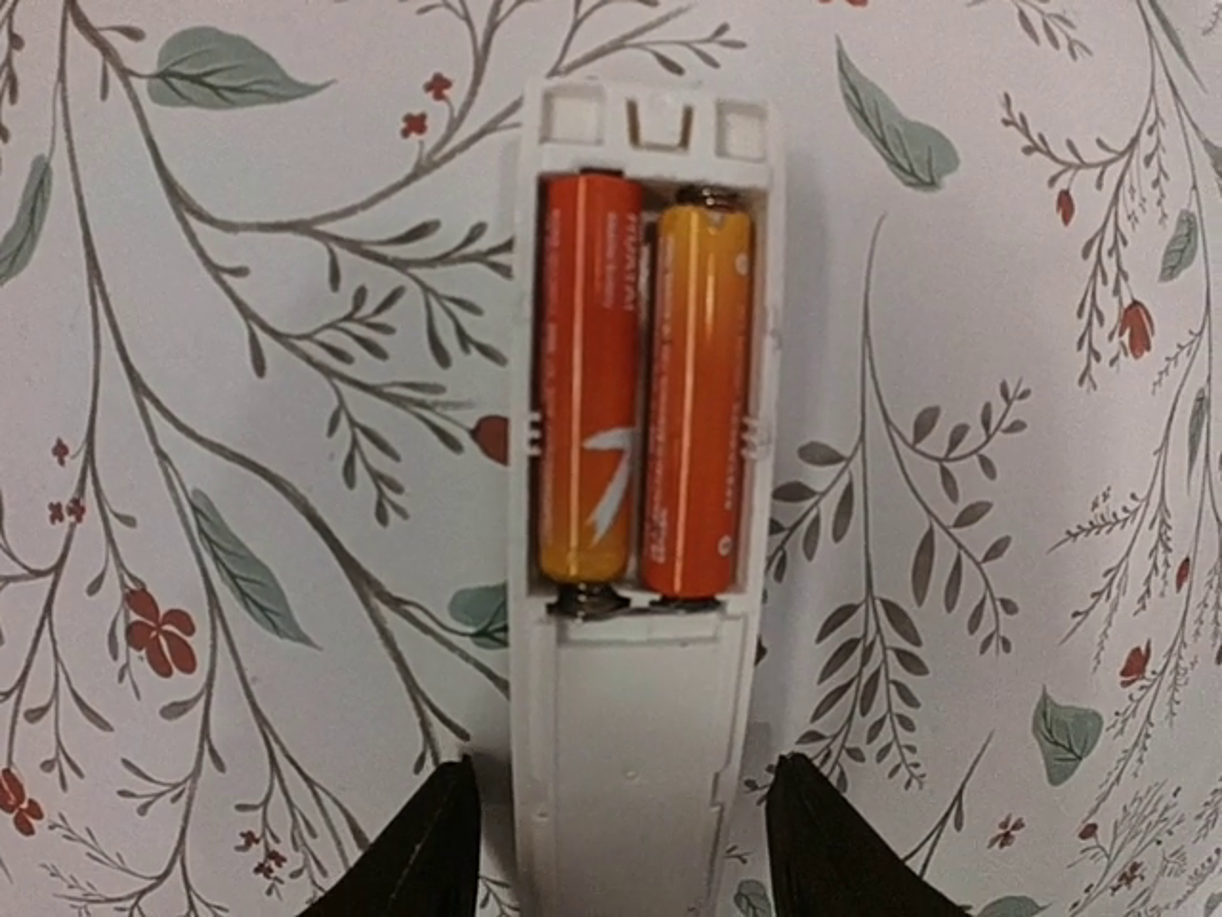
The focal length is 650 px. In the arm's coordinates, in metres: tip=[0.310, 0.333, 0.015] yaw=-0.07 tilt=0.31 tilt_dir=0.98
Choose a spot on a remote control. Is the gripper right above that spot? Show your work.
Remote control: pixel (640, 765)
Going straight down, the gripper lands at: (622, 791)
Offset right in the image ~ 0.000 m
Offset up in the image ~ 0.015 m
Image right, in the arm's axes = (cos(yaw), sin(yaw)) = (cos(-0.07), sin(-0.07)) = (0.998, -0.070)
Image up, in the arm's axes = (-sin(yaw), cos(yaw)) = (0.070, 0.998)
Move = offset right * image right + offset up * image up = 0.000 * (0.998, -0.070) + 0.015 * (0.070, 0.998) = (0.001, 0.015) m
Target = tip + move = (0.310, 0.333) + (0.001, 0.015) = (0.311, 0.348) m
Distance to move = sqrt(0.001**2 + 0.015**2) = 0.015 m
Lined up (within 0.02 m)? 0.015 < 0.02, so yes
